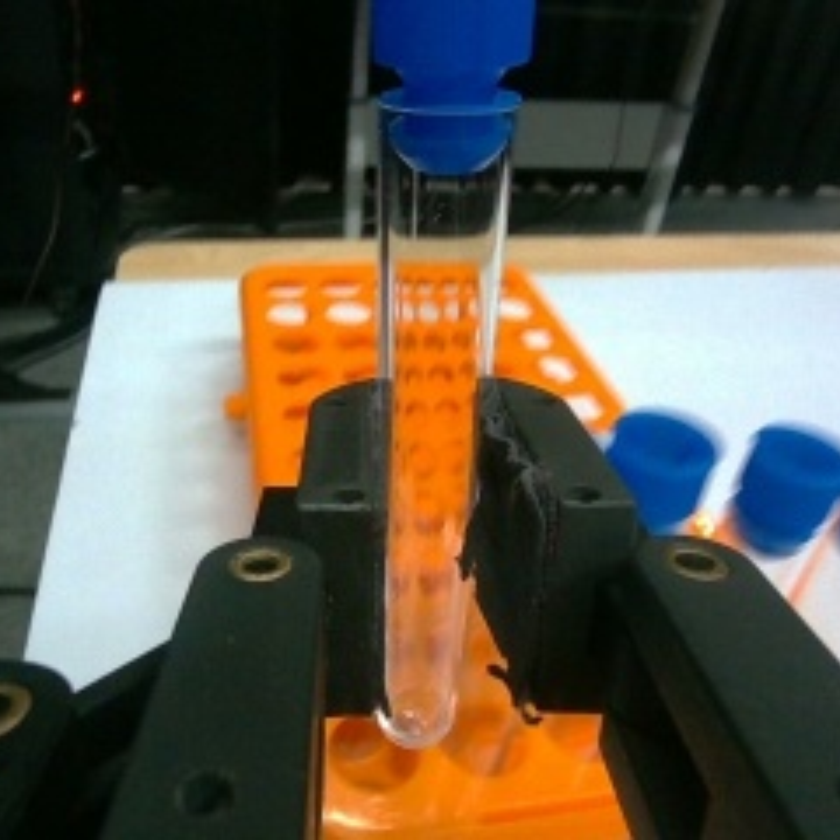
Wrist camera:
- Next: overall length of the blue cap near (x=796, y=470). Give it in mm. Just the number.
= 22
- Could you estimate how far the test tube near (x=446, y=145) is from the camera? Give it in mm. Just the number.
= 66
- i need the depth for the blue cap near (x=796, y=470)
Give it in mm. Just the number.
= 124
